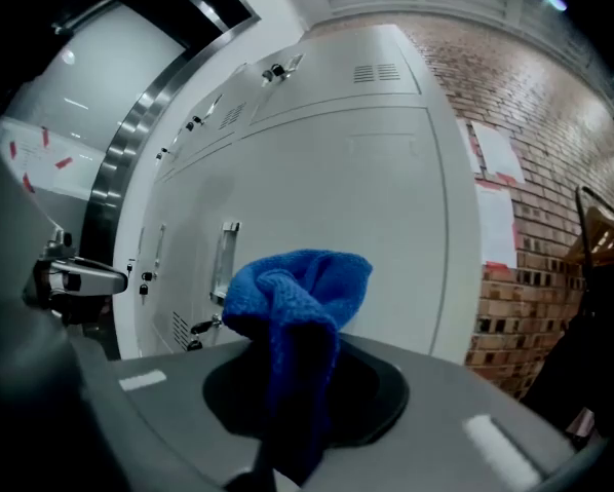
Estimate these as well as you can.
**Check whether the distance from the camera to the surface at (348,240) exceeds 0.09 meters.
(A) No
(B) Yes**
B

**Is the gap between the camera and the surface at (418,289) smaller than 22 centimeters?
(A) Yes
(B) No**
A

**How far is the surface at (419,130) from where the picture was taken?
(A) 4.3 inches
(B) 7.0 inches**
A

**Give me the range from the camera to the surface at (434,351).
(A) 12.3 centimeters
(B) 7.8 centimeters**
B

